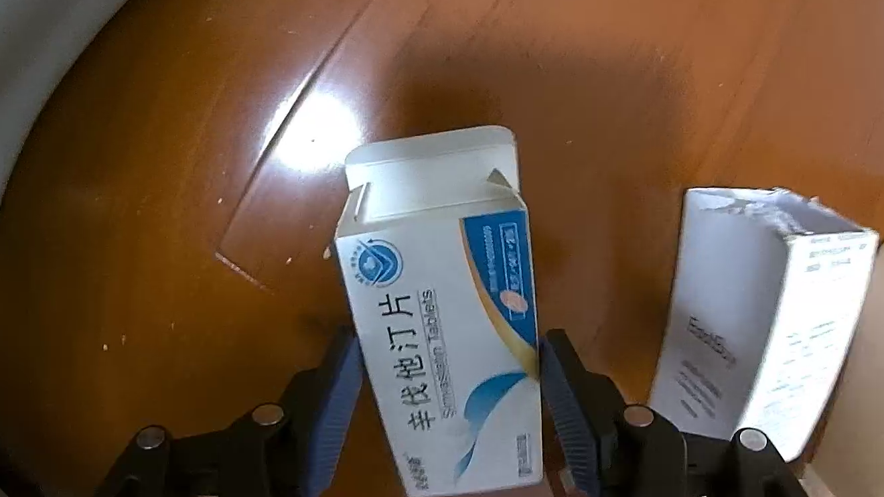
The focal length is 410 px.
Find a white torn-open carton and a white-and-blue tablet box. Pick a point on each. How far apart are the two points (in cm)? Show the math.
White torn-open carton: at (763, 315), depth ≈ 9.5 cm
White-and-blue tablet box: at (448, 315), depth ≈ 9.9 cm
Difference in the image plane ≈ 9.6 cm
Depth difference = 9.9 − 9.5 = 0.4 cm
Straight-line distance = √(difference in the image plane² + depth difference²) = √(9.6² + 0.4²) = 9.6 cm
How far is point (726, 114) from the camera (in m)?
0.116
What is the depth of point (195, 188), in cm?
11.5
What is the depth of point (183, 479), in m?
0.057
